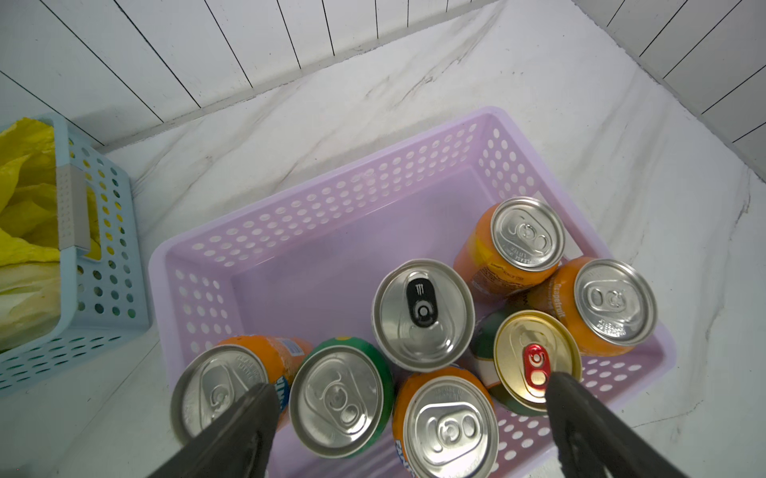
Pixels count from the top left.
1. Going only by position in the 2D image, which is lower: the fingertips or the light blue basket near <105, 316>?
In the 2D image, the fingertips appear lower than the light blue basket near <105, 316>.
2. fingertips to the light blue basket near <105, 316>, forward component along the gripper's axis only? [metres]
0.110 metres more.
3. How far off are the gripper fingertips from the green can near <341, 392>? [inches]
About 2.9 inches.
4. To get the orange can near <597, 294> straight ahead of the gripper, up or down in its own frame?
For pointing at the orange can near <597, 294>, the required vertical shift in the gripper frame is down.
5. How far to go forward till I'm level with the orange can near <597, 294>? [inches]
3.1 inches forward.
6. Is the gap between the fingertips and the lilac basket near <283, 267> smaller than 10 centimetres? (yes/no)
no
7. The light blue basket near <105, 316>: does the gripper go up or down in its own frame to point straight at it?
Move the gripper down.
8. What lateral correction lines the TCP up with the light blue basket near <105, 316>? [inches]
That's 9.5 inches to the left.
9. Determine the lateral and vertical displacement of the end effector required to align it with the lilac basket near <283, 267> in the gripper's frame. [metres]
The gripper should go 0.119 metres to the left and 0.064 metres down.
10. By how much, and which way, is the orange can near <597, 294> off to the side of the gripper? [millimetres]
About 131 millimetres to the right, I think.
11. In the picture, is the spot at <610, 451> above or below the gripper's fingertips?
The spot at <610, 451> appears below the gripper's fingertips in the picture.
